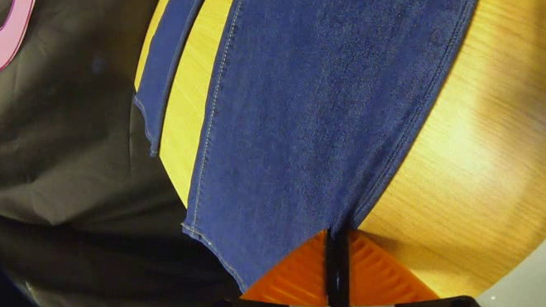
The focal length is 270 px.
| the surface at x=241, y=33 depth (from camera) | 20 centimeters |
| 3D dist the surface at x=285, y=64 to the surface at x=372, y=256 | 14 centimeters |
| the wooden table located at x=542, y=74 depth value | 6 centimeters |
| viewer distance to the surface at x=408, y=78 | 10 centimeters |
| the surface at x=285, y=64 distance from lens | 16 centimeters |
